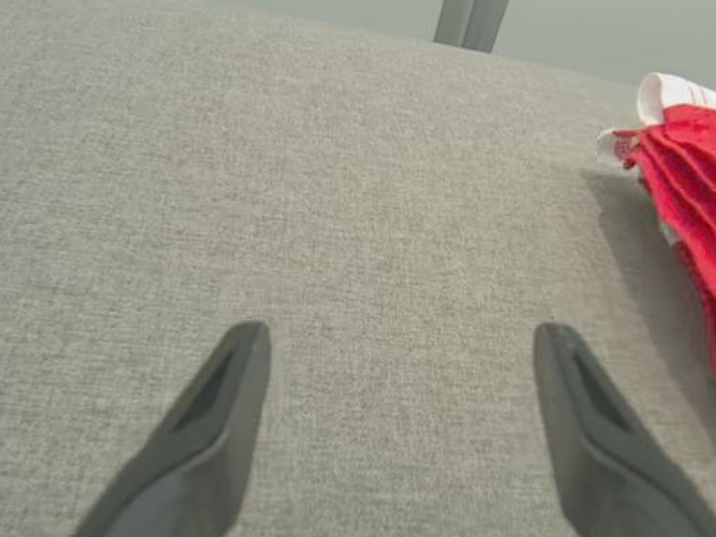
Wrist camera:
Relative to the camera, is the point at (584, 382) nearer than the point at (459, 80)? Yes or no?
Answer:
Yes.
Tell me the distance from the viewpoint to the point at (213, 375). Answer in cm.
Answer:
9.1 cm.
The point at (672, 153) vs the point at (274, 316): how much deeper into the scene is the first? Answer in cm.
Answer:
3.9 cm.
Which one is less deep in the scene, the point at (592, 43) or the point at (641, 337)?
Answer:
The point at (641, 337).
